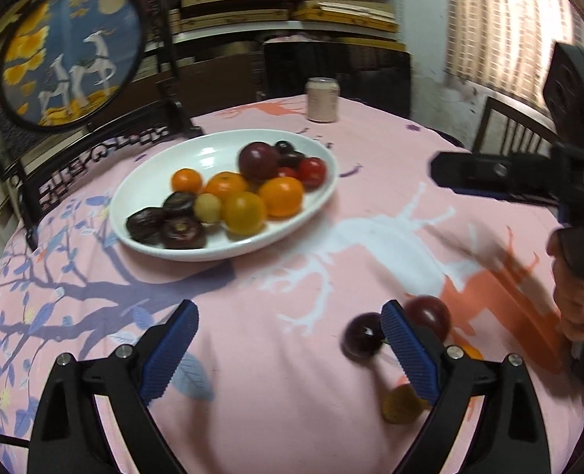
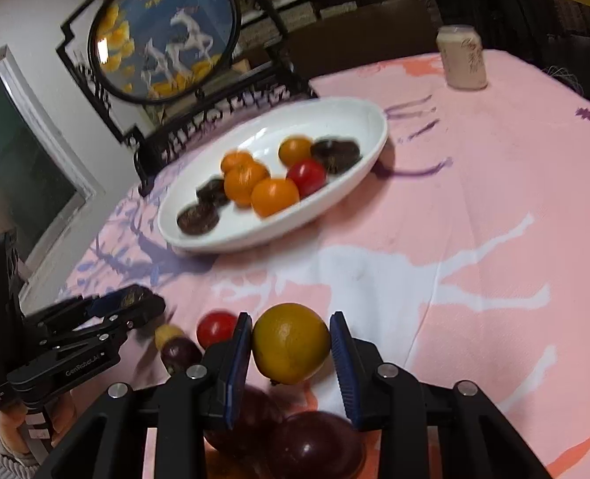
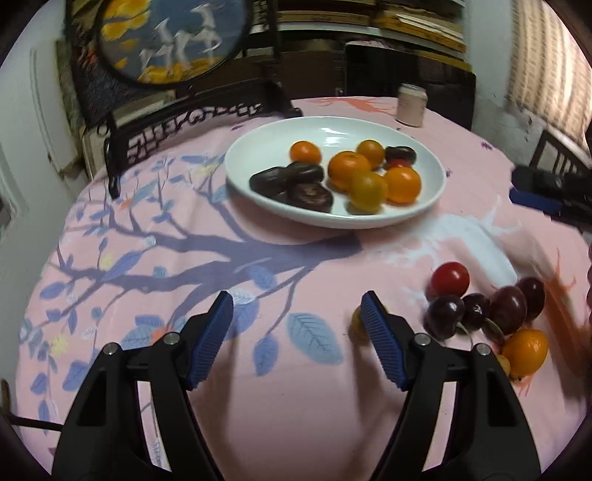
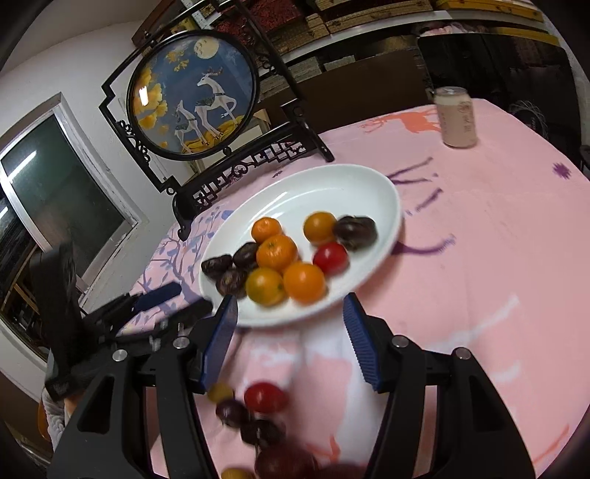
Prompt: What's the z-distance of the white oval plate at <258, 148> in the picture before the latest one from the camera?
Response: roughly 289 mm

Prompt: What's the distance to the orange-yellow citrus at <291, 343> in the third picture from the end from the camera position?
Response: roughly 104 mm

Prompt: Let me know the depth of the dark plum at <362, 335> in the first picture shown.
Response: roughly 129 mm

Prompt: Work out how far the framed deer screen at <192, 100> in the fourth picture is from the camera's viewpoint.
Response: roughly 383 mm

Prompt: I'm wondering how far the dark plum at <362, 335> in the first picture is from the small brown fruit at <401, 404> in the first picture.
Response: roughly 49 mm

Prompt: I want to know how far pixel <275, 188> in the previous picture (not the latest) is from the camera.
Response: roughly 189 mm

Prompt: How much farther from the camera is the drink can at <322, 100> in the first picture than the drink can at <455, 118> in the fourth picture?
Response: 188 mm

